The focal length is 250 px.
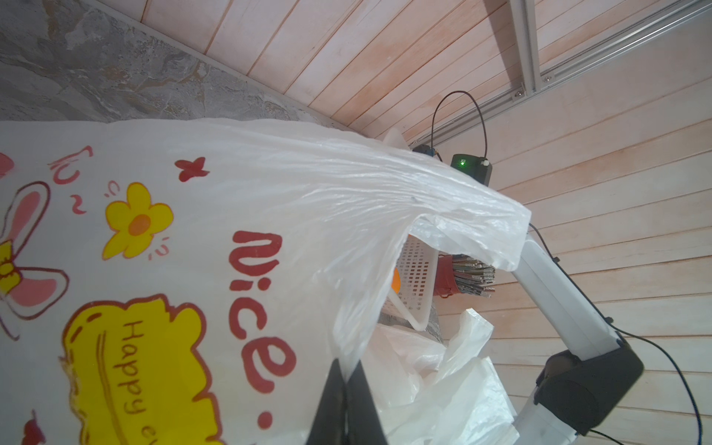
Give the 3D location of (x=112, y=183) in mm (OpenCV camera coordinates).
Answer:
(-149, -26, 156)

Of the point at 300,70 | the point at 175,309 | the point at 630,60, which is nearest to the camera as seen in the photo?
the point at 175,309

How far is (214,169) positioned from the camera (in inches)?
6.28

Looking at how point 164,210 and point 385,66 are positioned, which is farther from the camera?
point 385,66

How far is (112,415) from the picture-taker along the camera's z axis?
10.8 cm

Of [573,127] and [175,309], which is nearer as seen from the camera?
[175,309]

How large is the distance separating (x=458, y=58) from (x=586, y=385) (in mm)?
579

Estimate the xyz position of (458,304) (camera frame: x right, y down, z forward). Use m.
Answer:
(0.330, 0.218, 0.755)

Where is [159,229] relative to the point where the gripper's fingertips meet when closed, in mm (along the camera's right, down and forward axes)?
(-113, -50, 53)

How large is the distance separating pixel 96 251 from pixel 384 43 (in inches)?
19.25

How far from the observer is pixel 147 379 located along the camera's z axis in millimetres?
113

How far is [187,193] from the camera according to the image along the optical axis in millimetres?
156

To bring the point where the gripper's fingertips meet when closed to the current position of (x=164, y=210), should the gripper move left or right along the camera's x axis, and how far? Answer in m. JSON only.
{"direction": "left", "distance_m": 0.113}

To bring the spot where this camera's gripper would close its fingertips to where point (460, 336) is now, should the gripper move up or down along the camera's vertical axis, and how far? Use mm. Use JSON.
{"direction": "down", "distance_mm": 90}

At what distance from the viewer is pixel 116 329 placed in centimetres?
12.3

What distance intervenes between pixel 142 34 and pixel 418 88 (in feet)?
1.647

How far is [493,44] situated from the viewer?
1.663 ft

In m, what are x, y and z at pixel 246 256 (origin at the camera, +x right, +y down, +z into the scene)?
(-0.059, 0.015, 0.142)

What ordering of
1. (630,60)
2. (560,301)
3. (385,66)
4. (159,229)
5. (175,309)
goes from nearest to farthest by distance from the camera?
(175,309), (159,229), (560,301), (385,66), (630,60)

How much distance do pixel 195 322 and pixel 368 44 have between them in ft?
1.582

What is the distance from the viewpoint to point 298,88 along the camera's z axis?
0.494 m

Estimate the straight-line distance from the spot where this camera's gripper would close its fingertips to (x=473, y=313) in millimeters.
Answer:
312

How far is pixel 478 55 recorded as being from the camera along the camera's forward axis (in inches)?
20.62

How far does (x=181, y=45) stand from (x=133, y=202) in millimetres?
309

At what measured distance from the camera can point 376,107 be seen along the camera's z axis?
1.982 ft

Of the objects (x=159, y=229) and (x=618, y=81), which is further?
(x=618, y=81)

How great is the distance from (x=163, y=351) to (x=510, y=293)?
773 mm
